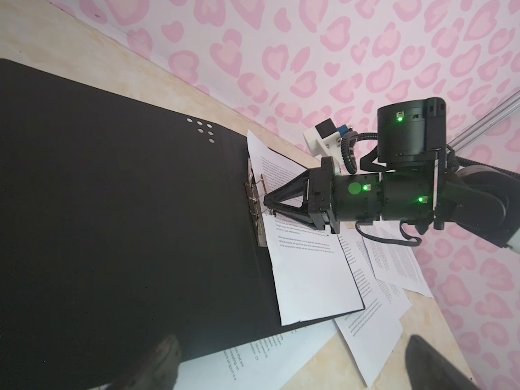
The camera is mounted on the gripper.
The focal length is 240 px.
If the black cover at x=111, y=253 were dragged vertically to the bottom of the photo, would the bottom-left quarter contain it?

yes

With x growing to the right, is centre_x minus the black cover at x=111, y=253's x less than zero?

no

